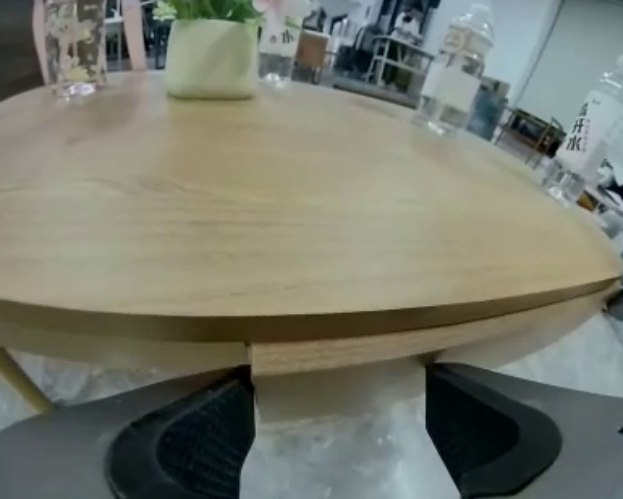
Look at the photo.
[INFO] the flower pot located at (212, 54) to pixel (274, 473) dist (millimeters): 576
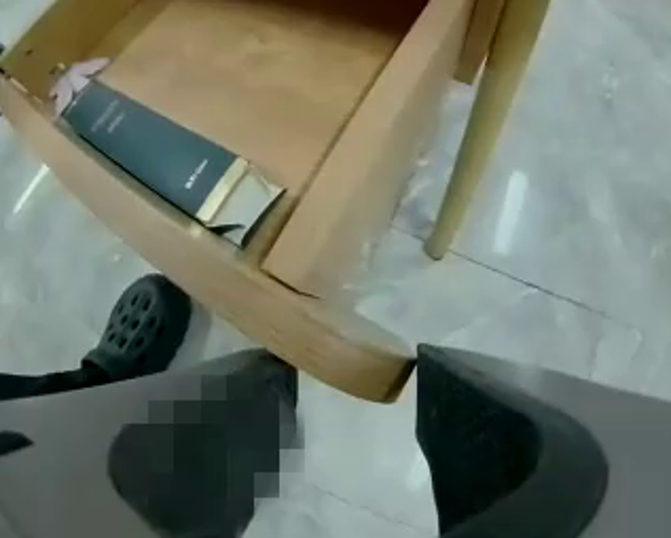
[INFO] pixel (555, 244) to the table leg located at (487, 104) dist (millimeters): 380
